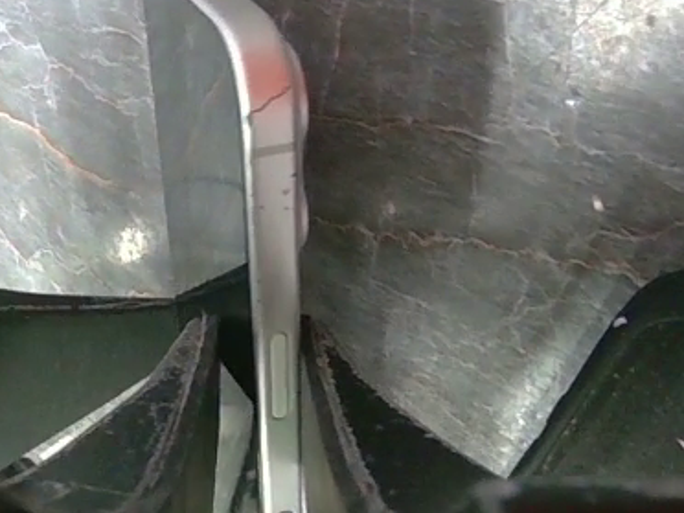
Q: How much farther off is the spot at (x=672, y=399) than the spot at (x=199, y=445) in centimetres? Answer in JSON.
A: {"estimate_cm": 3.4}
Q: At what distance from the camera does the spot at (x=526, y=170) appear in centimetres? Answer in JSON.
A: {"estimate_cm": 13.0}
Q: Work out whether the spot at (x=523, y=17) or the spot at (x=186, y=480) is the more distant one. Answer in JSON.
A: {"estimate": "spot at (x=523, y=17)"}
